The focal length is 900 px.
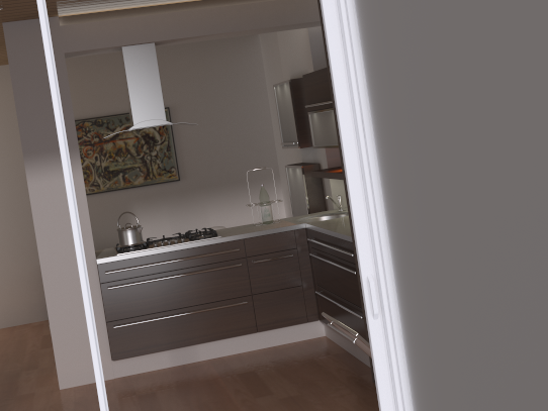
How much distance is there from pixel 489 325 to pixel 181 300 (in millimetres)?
3488

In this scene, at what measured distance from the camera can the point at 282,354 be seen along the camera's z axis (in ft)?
21.9

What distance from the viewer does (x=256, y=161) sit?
984cm

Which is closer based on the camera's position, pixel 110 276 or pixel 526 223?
pixel 526 223

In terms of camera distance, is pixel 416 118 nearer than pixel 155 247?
Yes

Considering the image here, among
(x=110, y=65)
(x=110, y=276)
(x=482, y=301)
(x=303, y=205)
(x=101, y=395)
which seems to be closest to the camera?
(x=101, y=395)

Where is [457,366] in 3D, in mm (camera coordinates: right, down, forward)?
(714, 624, 3549)

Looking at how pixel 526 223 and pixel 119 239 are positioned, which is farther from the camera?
pixel 119 239

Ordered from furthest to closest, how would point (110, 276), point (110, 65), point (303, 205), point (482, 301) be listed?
point (110, 65)
point (303, 205)
point (110, 276)
point (482, 301)

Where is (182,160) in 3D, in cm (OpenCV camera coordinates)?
(-99, -49, 966)

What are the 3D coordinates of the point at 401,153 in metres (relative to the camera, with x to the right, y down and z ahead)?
(0.49, -0.20, 3.45)

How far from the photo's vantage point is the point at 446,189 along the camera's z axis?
3497 mm

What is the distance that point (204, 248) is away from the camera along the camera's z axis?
264 inches

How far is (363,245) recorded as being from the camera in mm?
3493

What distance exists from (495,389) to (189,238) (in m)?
3.60

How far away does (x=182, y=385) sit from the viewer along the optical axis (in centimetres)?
626

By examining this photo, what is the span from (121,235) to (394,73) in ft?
12.1

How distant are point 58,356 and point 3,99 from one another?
143 inches

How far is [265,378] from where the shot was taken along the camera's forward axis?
6.14 metres

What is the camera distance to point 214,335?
6.77 metres

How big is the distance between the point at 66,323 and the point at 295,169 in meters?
2.46

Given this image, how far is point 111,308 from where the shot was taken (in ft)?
21.6

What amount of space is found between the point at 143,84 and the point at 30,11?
1020mm
